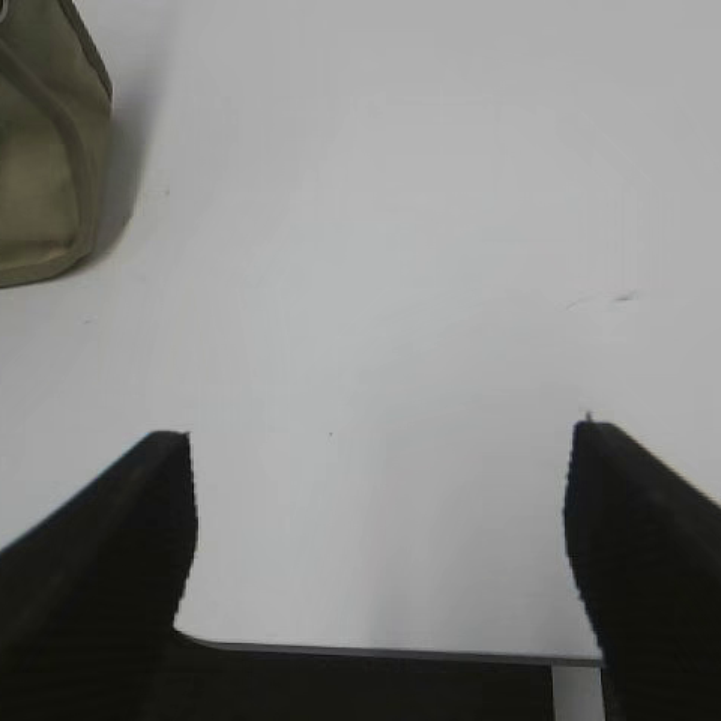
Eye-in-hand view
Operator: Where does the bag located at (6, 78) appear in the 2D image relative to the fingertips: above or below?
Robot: The bag located at (6, 78) appears above the fingertips in the 2D image.
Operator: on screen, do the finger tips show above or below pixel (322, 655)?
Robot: In the picture, the finger tips are above pixel (322, 655).
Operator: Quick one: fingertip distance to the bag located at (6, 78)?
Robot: Distance from the claw tips to the bag located at (6, 78) is estimated at 31.7cm.
